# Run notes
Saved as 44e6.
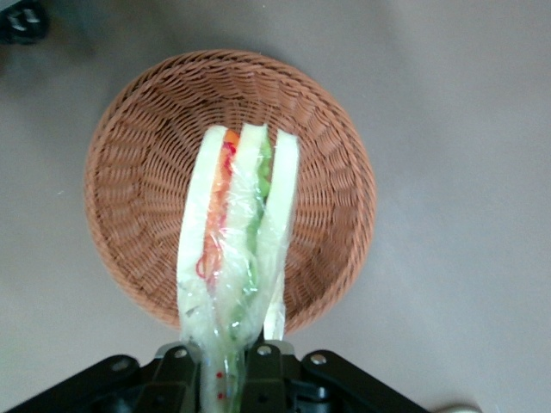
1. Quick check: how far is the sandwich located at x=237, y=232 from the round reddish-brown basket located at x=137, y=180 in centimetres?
27.6 cm
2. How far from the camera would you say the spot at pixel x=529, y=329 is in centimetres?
38.0 cm
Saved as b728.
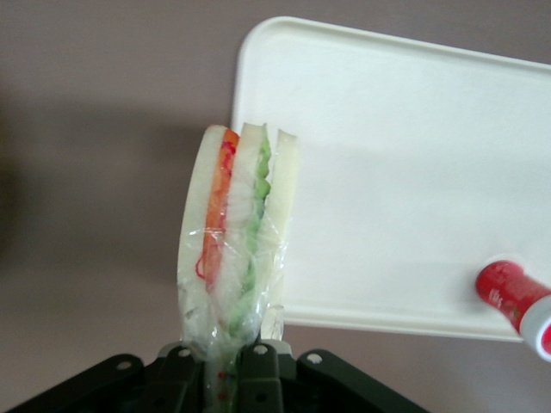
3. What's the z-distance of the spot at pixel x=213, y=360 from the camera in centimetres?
12.4 cm
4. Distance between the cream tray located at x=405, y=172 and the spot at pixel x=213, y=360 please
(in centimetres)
24.4 cm
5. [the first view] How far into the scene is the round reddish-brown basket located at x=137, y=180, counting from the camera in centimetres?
37.5 cm
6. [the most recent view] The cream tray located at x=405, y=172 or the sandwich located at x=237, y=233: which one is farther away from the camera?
the cream tray
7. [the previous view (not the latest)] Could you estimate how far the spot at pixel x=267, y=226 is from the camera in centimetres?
14.6 cm
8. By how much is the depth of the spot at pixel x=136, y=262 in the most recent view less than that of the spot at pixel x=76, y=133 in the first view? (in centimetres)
6.8 cm
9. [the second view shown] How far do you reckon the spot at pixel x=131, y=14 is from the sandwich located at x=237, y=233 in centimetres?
21.3 cm
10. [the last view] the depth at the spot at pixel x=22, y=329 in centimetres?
32.9 cm
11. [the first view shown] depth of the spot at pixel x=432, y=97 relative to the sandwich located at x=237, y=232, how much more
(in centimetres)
19.3 cm
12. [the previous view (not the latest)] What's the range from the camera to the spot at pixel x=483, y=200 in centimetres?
35.3 cm
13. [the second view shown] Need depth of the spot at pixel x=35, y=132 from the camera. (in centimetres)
27.2 cm
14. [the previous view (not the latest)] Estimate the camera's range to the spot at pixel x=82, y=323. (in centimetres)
44.3 cm
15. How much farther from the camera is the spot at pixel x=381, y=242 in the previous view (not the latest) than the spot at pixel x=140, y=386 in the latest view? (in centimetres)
27.0 cm
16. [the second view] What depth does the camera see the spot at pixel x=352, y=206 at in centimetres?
30.9 cm
